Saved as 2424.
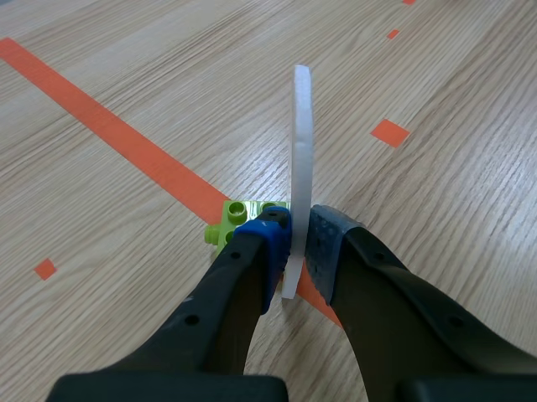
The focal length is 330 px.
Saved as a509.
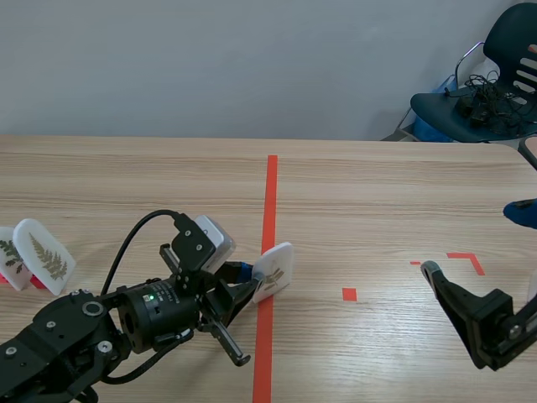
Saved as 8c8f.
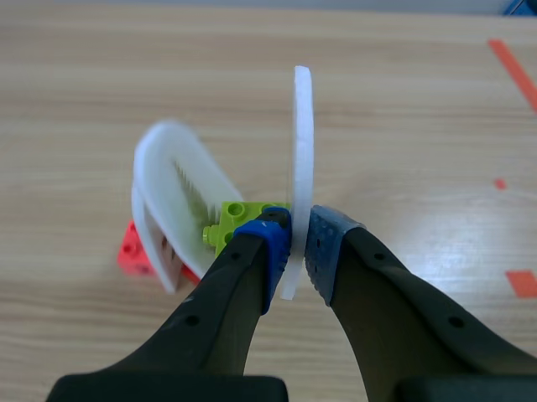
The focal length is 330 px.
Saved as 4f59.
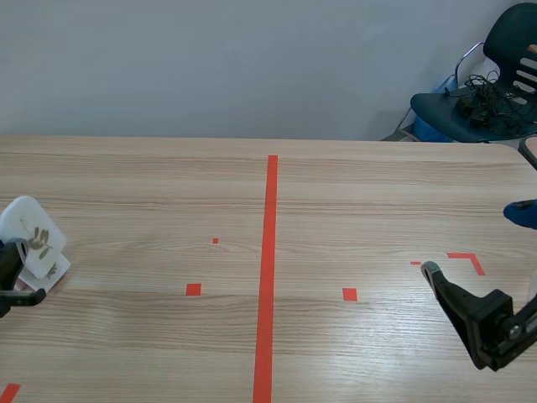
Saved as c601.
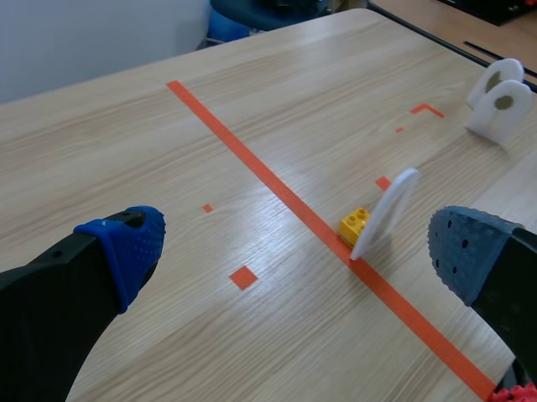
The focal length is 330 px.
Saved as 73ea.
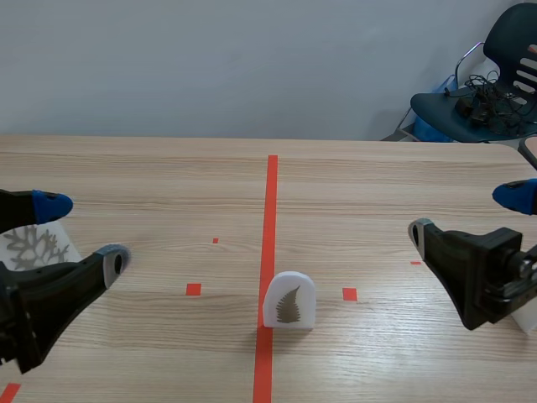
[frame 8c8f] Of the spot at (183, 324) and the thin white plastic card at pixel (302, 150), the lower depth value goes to the spot at (183, 324).
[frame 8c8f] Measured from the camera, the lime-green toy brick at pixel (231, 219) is 196 millimeters away.
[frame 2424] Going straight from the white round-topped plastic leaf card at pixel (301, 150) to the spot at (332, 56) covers 165 millimeters.
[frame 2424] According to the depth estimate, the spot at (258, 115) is 226 millimeters from the camera.
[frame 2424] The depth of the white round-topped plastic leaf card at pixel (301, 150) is 130 millimeters.
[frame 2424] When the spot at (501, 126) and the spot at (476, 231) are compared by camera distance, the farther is the spot at (501, 126).
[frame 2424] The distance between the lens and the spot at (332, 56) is 259 millimeters.
